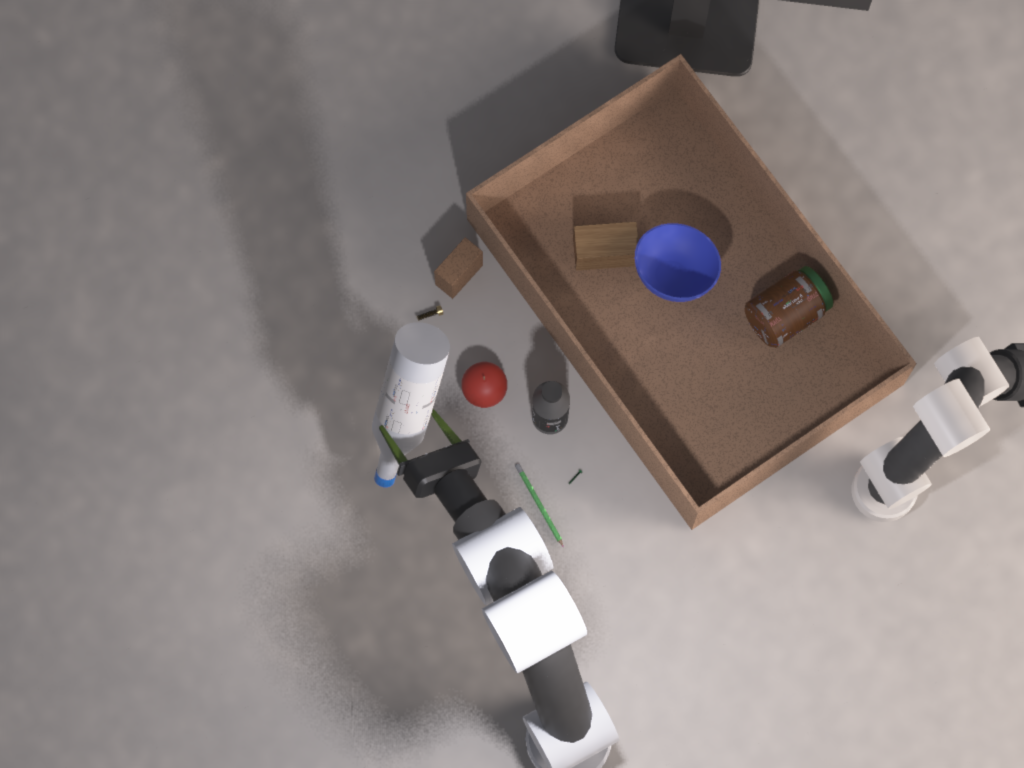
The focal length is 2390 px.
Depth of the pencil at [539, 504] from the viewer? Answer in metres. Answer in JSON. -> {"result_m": 3.60}
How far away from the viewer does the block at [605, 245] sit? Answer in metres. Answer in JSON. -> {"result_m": 3.65}
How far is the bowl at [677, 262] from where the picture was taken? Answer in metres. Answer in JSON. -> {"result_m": 3.67}
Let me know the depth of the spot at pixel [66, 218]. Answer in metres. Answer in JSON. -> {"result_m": 3.72}
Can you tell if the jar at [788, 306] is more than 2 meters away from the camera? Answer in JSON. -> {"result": true}
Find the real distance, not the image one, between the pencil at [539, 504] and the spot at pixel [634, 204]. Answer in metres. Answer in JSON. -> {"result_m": 0.50}
